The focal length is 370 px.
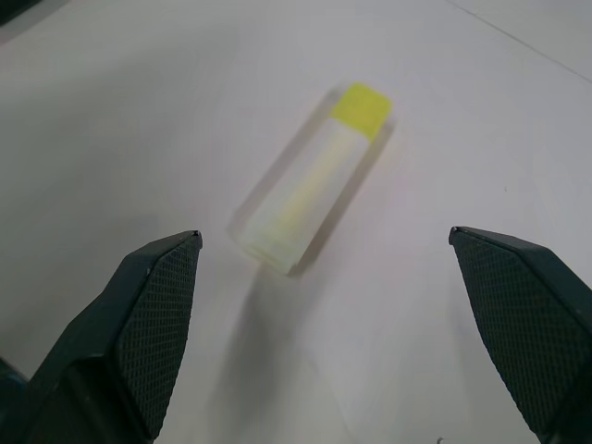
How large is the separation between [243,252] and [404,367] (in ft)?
0.236

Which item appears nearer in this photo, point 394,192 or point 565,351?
point 565,351

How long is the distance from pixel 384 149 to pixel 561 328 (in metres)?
0.133

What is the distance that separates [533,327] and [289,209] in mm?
92

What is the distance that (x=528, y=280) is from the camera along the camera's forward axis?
0.069m

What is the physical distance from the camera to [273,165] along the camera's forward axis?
16.3 centimetres

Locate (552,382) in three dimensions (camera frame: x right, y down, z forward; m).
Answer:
(0.046, 0.028, 0.064)

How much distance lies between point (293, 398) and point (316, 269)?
47mm

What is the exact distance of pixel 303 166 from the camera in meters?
0.156

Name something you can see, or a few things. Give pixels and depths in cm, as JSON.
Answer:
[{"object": "highlighter", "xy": [313, 182], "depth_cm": 15.3}]

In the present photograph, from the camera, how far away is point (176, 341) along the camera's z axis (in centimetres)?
7.9

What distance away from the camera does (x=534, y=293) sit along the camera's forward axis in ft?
0.223

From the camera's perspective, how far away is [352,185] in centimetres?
16.8

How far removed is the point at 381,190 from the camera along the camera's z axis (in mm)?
170

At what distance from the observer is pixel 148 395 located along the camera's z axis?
2.53 inches

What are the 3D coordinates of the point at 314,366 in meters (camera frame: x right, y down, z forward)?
(0.008, 0.051, 0.127)

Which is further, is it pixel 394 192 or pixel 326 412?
pixel 394 192

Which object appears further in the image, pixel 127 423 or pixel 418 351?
pixel 418 351
